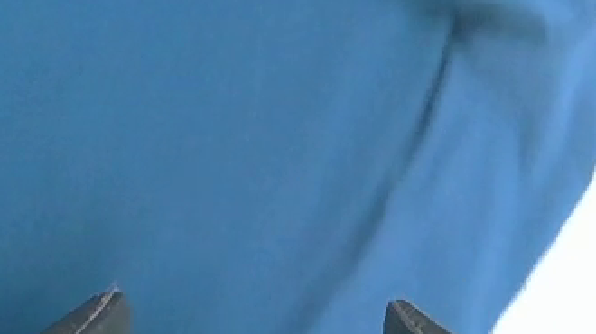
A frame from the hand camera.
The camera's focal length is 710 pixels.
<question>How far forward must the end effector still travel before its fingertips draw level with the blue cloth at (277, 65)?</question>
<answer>9.3 centimetres.</answer>
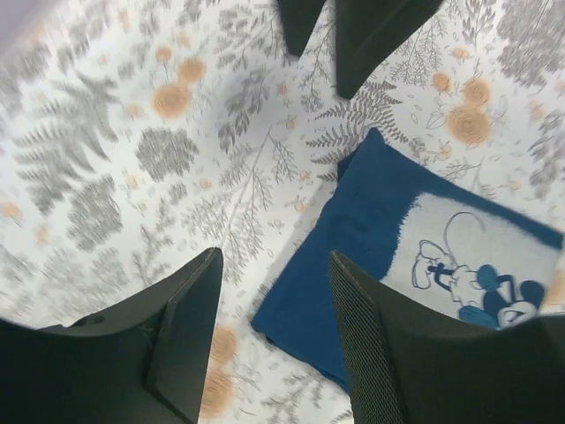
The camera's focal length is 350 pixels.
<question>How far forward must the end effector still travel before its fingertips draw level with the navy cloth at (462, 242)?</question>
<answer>9.6 centimetres.</answer>
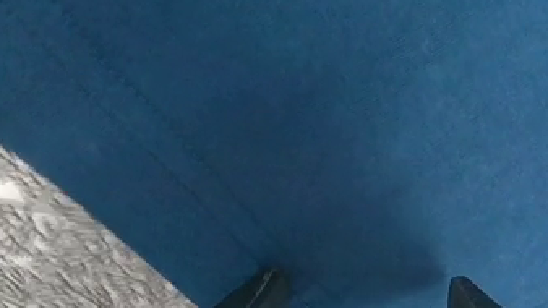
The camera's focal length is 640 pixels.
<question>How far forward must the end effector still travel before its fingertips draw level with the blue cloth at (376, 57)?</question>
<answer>1.7 centimetres.</answer>
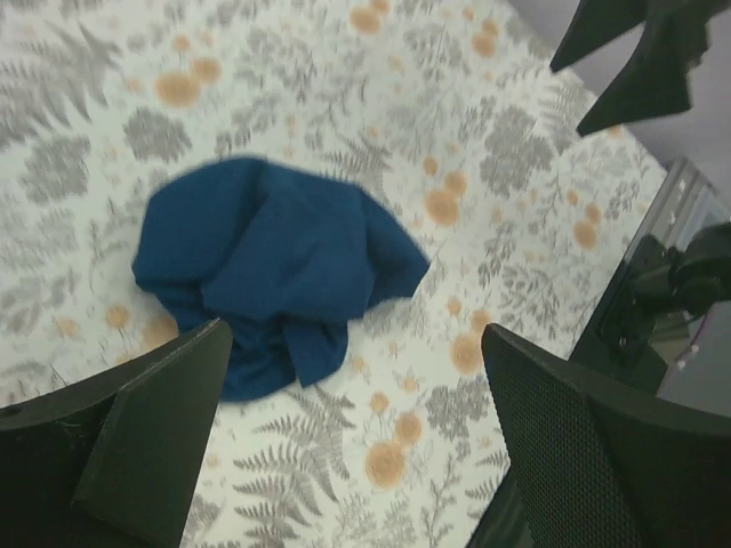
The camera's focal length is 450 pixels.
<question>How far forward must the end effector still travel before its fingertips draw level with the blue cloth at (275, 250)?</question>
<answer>14.9 centimetres.</answer>
